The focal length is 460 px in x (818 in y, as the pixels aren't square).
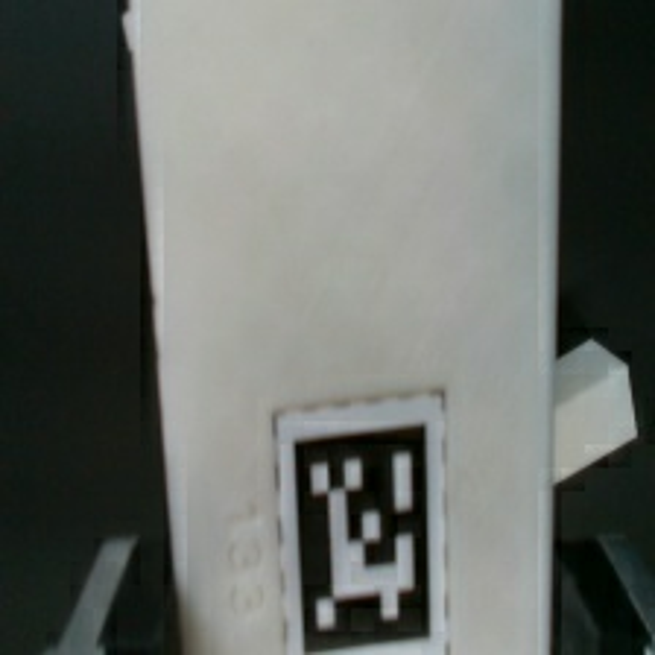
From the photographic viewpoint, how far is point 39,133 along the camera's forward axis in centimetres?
22.1

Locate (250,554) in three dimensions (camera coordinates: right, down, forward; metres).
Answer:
(-0.011, 0.017, 0.061)

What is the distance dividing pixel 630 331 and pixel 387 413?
0.749 feet

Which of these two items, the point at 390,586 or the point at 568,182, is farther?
the point at 568,182

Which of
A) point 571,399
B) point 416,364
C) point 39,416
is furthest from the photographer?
point 39,416

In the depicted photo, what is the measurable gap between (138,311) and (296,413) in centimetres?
19.4

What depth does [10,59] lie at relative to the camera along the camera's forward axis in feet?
0.711

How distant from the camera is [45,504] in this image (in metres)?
0.241

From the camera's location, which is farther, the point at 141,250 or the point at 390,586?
the point at 141,250

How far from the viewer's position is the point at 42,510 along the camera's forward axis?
241mm

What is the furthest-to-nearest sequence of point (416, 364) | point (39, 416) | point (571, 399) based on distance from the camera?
point (39, 416), point (571, 399), point (416, 364)

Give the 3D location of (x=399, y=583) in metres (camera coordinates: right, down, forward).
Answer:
(0.009, 0.020, 0.062)

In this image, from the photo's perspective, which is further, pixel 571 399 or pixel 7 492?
pixel 7 492

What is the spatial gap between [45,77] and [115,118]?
34mm

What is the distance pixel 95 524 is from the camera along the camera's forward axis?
9.58 inches

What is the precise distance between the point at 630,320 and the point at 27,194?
301 mm

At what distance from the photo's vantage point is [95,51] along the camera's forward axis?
21.7cm

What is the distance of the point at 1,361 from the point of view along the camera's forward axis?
0.233 m

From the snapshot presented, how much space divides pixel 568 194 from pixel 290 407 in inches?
8.37

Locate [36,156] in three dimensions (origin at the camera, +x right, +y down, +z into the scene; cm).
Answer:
(-14.2, -4.5, 22.2)

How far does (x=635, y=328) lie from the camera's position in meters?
0.237

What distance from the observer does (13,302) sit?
0.230 metres
